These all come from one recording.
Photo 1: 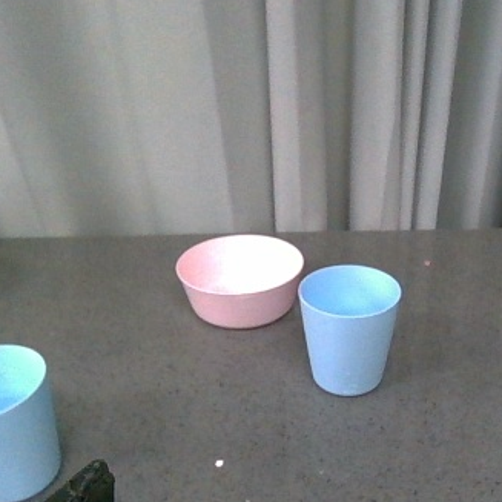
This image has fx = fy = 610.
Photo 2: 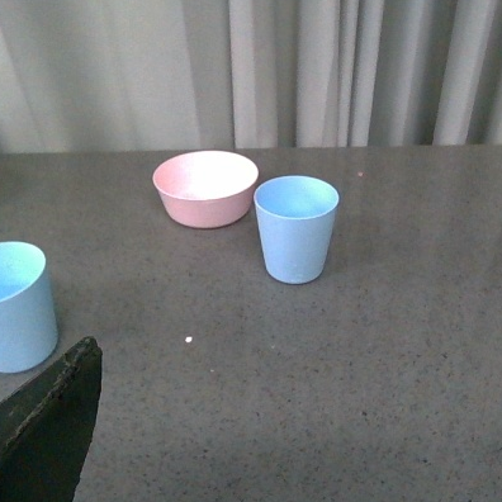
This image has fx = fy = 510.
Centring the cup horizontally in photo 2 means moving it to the right.
